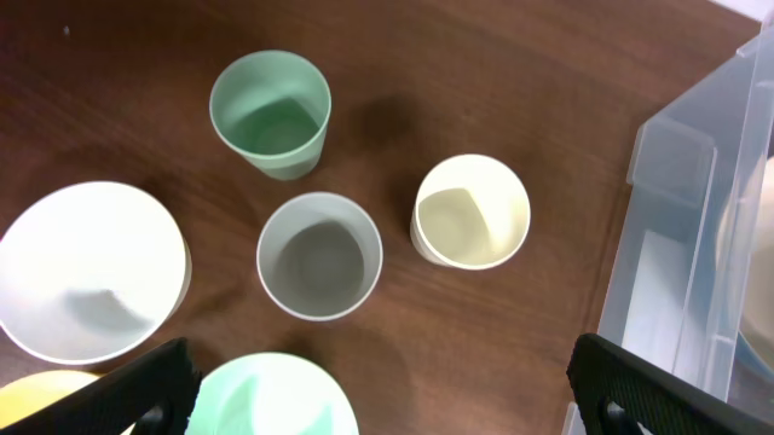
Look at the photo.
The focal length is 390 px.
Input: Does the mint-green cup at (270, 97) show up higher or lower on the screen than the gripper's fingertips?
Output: higher
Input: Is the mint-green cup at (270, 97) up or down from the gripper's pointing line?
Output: up
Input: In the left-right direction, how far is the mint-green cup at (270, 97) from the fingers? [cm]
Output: left 9.1 centimetres
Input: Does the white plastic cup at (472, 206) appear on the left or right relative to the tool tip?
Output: right
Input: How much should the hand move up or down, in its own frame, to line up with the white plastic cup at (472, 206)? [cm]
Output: down 6.2 centimetres
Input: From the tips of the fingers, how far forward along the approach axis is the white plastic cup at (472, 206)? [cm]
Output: 22.7 centimetres
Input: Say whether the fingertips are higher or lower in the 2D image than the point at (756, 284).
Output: lower
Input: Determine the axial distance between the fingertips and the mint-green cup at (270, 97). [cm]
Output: 24.5 centimetres
